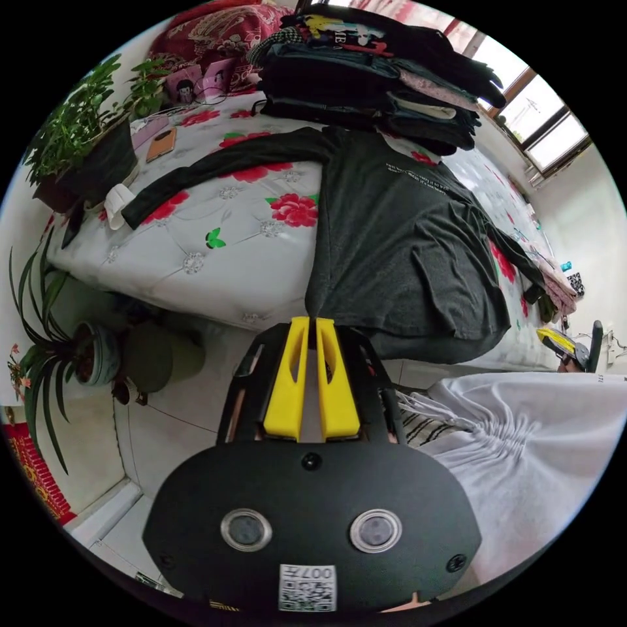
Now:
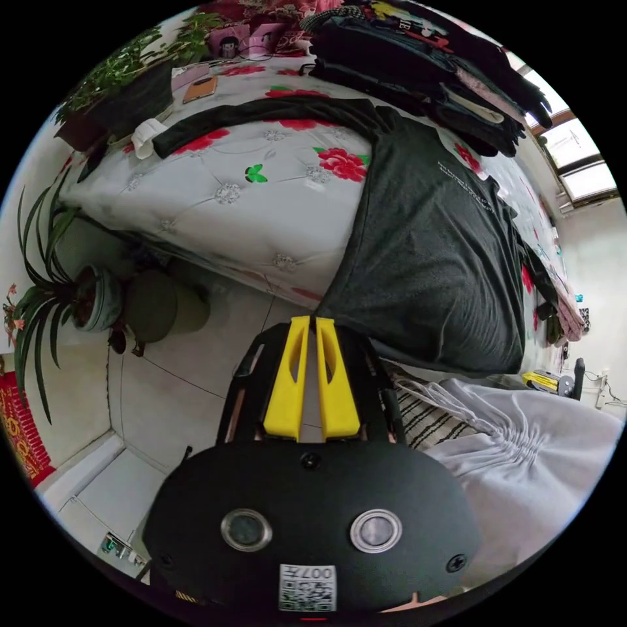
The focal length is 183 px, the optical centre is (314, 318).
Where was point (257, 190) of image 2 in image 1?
[218, 255]
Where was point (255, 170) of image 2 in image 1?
[214, 235]
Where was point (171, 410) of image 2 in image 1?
[181, 453]
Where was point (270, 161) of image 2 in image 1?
[226, 223]
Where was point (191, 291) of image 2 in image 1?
[184, 338]
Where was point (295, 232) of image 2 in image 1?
[256, 291]
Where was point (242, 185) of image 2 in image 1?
[204, 252]
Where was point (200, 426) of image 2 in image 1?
hidden
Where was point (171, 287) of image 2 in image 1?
[164, 337]
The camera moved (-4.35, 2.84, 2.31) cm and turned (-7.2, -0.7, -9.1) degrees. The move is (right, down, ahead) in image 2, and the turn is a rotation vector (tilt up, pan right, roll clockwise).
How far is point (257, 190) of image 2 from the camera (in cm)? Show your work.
Match in image 1: (218, 255)
Lens distortion: too large to triangulate
Depth ≈ 20.2 cm
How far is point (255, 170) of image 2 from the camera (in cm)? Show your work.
Match in image 1: (214, 235)
Lens distortion: too large to triangulate
Depth ≈ 20.2 cm
